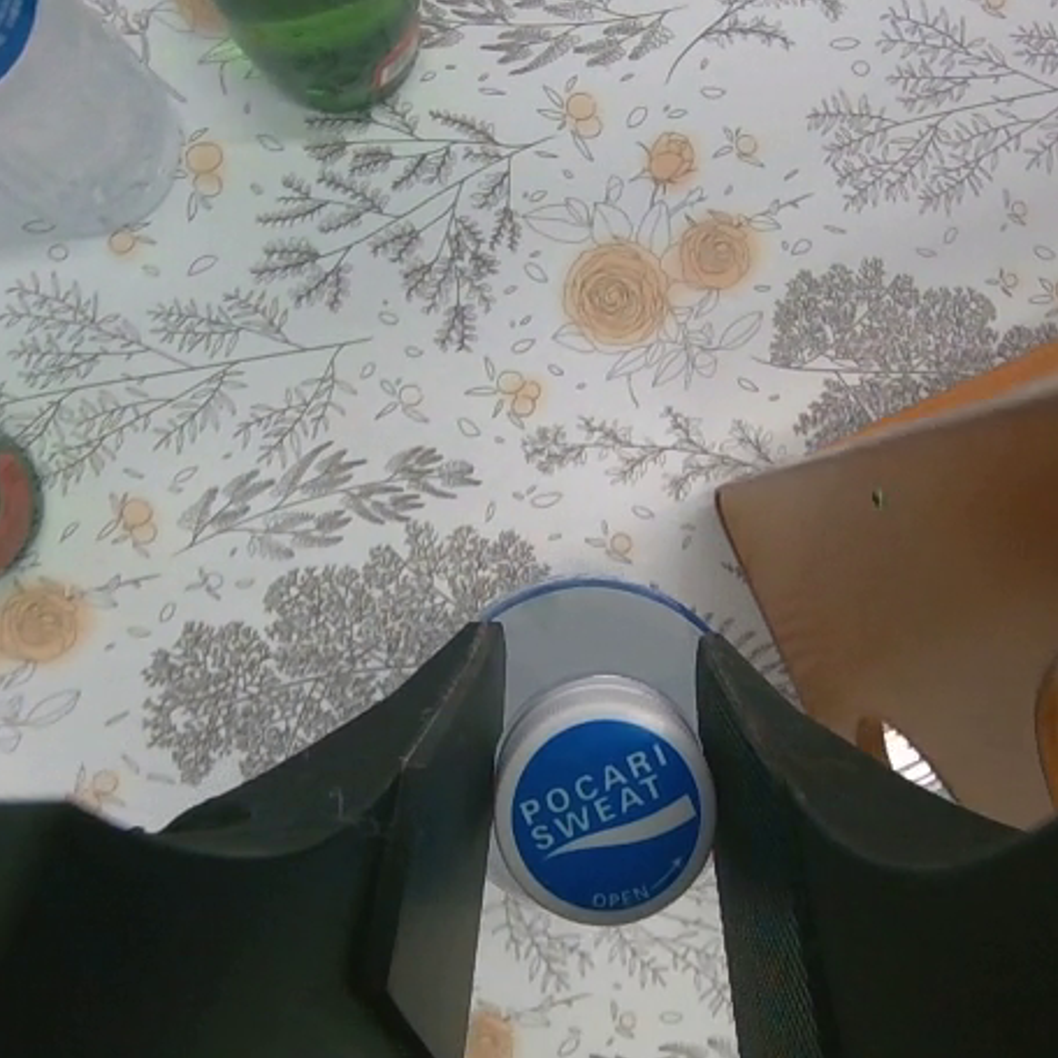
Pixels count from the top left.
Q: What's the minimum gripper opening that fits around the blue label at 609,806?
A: 2.5cm
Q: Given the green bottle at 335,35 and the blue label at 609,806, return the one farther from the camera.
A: the green bottle
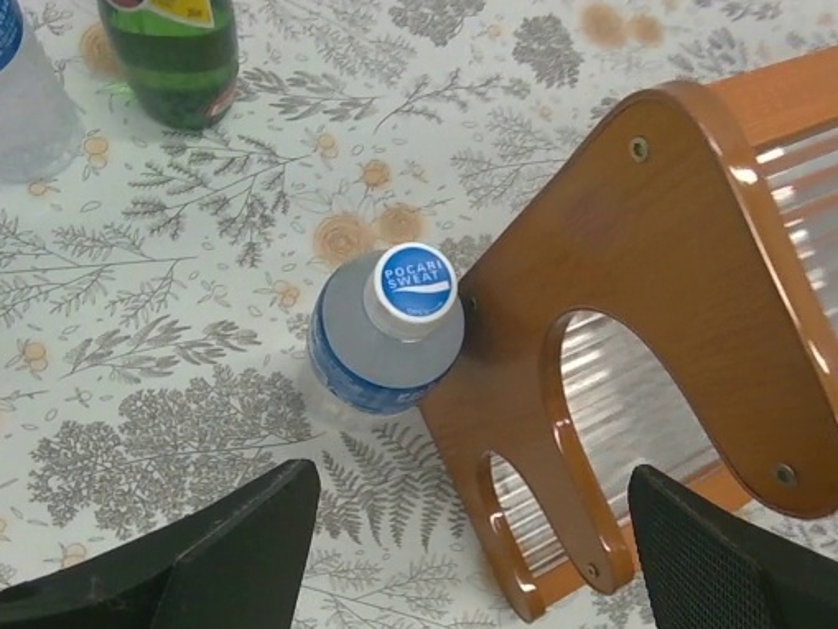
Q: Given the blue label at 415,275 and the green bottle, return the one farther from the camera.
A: the green bottle
